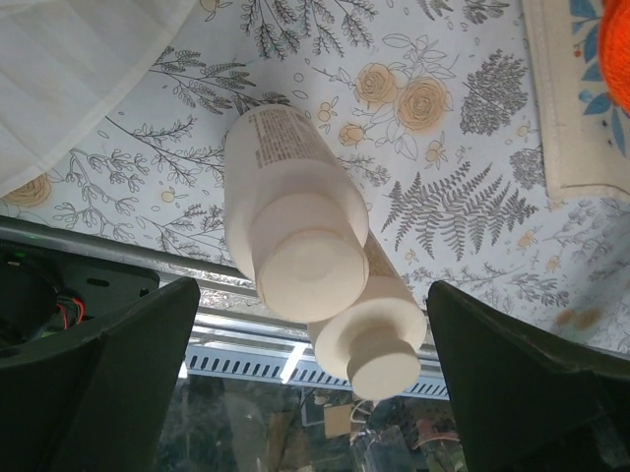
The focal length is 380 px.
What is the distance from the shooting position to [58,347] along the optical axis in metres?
0.081

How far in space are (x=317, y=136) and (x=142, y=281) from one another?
0.630 feet

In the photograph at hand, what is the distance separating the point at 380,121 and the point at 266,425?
14.75 inches

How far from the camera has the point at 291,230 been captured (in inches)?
5.89

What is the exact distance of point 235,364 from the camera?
15.50 inches

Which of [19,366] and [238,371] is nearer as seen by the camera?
[19,366]

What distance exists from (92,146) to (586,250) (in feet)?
1.570

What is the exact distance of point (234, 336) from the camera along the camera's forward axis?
371 mm

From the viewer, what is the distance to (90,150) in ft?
0.842

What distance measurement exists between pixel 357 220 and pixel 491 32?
195 mm

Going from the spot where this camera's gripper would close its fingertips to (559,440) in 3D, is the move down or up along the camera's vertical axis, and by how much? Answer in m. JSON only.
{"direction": "down", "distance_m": 0.018}

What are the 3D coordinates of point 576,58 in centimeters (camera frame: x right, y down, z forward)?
(19.2, -13.6, 28.0)

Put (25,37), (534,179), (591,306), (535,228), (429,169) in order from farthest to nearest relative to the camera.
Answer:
1. (591,306)
2. (535,228)
3. (534,179)
4. (429,169)
5. (25,37)

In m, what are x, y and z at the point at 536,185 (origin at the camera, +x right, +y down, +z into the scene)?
(0.203, -0.052, 0.351)

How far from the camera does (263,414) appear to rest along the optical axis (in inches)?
17.69

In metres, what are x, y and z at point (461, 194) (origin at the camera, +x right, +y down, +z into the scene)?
(0.128, -0.042, 0.339)

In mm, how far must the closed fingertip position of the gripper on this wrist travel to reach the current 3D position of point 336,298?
19

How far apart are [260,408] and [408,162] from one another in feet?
1.054

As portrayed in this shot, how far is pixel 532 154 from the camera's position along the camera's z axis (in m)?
0.332

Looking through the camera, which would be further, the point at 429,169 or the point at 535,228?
the point at 535,228

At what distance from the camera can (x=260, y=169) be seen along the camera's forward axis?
175 mm

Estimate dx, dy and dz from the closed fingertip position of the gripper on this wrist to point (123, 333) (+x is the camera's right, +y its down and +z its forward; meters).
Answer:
(-0.045, 0.005, -0.053)

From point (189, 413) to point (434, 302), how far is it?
37.3cm

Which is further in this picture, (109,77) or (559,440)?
(109,77)

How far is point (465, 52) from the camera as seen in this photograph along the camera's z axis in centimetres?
27.3

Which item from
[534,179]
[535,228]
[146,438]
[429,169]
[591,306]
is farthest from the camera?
[591,306]

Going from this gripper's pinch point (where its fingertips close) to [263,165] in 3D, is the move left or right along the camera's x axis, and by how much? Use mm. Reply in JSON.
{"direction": "left", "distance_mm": 21}
